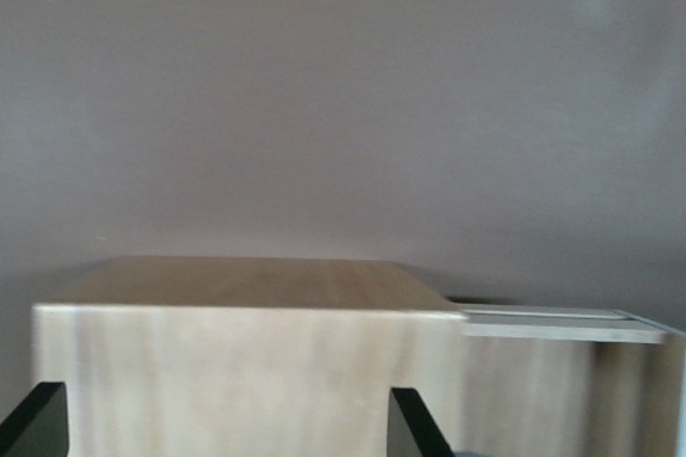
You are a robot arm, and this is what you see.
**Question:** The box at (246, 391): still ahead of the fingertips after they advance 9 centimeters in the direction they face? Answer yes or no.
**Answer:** yes

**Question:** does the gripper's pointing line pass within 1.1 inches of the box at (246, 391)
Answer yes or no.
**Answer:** no

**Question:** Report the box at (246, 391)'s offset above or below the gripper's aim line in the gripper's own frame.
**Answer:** 6.0 centimeters down

